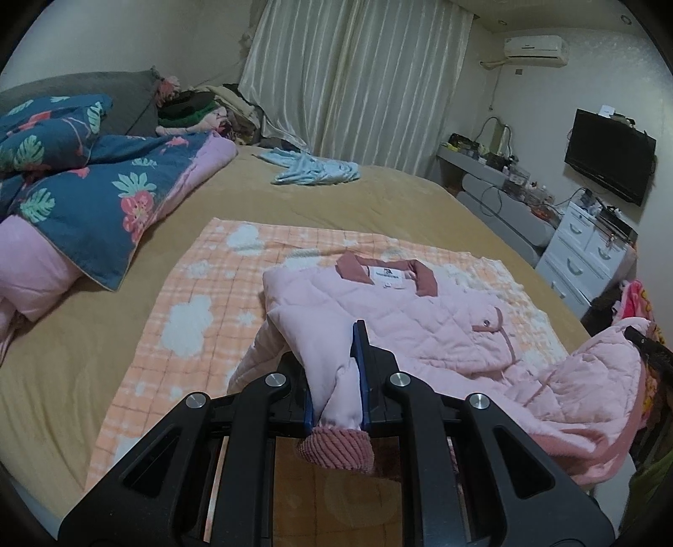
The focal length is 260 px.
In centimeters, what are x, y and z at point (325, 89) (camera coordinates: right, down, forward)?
(-10.2, -178.2, 214.8)

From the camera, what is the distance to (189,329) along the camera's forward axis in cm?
38.6

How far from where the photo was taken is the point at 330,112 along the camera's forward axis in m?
2.303

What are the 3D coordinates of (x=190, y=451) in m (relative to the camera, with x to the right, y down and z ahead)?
(-0.036, 0.045, 0.044)

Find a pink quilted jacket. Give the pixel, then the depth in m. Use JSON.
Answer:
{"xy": [421, 320], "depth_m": 0.411}

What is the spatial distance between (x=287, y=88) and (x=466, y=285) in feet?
8.129

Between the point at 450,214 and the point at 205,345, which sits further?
the point at 450,214

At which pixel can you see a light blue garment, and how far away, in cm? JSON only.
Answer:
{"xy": [311, 171], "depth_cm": 112.5}

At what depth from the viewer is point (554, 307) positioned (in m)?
0.654

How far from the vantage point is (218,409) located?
0.221 feet

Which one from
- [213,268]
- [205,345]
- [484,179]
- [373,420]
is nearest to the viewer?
[373,420]

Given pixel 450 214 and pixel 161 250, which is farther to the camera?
pixel 450 214

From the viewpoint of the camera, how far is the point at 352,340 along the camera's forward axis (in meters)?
0.103

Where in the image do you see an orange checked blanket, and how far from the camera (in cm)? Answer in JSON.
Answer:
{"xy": [202, 295], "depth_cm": 46.0}

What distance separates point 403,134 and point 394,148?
193 millimetres

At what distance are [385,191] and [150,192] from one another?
1.023 metres

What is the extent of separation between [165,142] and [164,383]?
1022 mm

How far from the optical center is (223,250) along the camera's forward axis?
57.9 cm

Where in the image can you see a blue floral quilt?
(84, 189)

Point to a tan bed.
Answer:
[84, 337]

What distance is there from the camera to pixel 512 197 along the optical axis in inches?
69.62

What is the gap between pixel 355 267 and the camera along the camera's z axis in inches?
22.09
